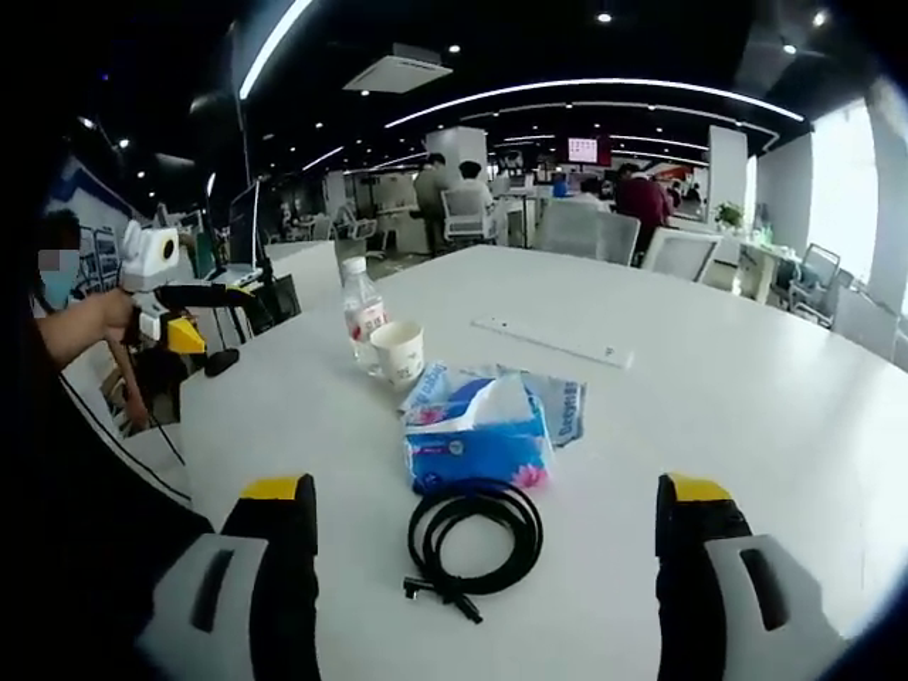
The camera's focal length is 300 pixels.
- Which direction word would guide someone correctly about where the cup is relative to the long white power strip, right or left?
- left
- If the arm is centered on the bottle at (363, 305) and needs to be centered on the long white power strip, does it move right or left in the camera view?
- right
